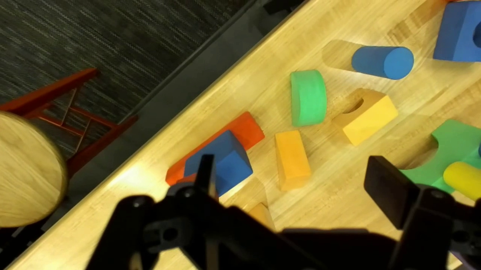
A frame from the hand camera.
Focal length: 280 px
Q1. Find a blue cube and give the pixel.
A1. <221, 162>

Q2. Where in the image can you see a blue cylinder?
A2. <383, 62>

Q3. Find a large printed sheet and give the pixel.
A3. Large printed sheet not visible.

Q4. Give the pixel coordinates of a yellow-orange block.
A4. <293, 159>

